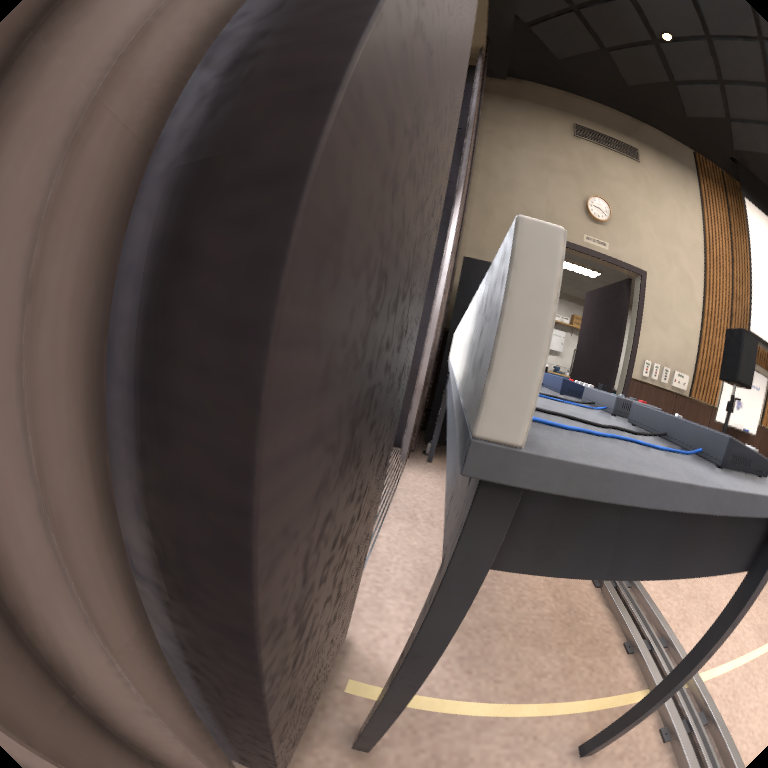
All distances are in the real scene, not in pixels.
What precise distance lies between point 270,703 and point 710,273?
4.741 meters

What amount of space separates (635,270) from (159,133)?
3763 mm

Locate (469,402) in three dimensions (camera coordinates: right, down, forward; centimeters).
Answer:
(7.9, 1.7, 28.5)

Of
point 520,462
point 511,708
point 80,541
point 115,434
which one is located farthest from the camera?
point 511,708

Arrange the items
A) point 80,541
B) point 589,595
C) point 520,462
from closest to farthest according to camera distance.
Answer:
point 80,541, point 520,462, point 589,595

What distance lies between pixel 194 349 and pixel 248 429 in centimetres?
4.1

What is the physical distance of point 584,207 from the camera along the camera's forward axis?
249.6 cm

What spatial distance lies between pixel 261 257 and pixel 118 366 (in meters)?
0.105

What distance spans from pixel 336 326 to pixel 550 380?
1049 millimetres

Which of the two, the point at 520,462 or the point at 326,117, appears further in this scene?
the point at 520,462

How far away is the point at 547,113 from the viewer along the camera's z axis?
238.4cm

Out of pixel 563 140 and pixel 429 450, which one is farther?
pixel 563 140

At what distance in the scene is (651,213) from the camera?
7.556ft

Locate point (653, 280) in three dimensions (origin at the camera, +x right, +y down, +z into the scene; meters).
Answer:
(2.895, -1.112, 2.420)

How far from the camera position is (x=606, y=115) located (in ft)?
7.211

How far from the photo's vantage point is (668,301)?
2402 millimetres

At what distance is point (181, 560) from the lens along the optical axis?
0.439 ft

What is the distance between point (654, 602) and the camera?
30.68 inches

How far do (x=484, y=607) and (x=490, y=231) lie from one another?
3.019 metres

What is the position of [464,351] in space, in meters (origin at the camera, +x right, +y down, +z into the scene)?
(0.139, -0.056, 0.537)

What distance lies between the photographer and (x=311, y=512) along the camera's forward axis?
191 mm

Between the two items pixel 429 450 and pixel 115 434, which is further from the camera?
pixel 429 450

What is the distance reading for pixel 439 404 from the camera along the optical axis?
7.683ft
